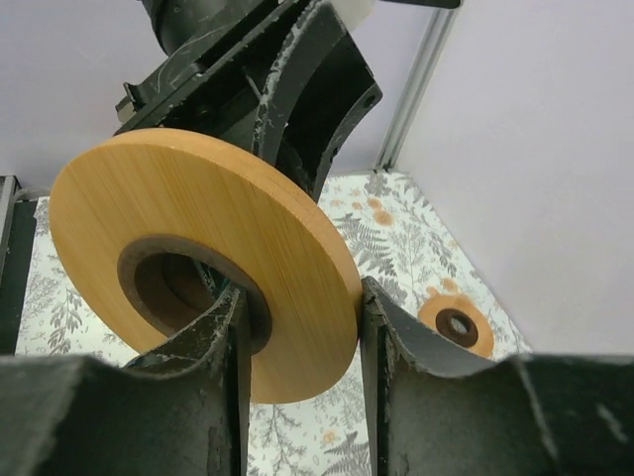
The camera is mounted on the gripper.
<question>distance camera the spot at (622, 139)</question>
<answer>462 millimetres</answer>
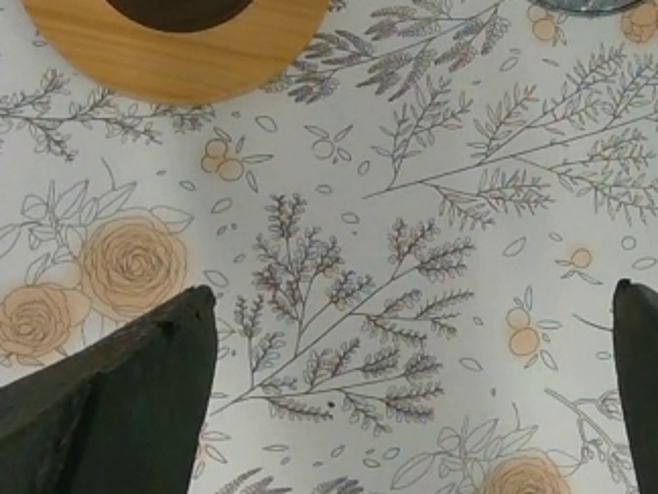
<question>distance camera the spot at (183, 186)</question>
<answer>313 millimetres</answer>
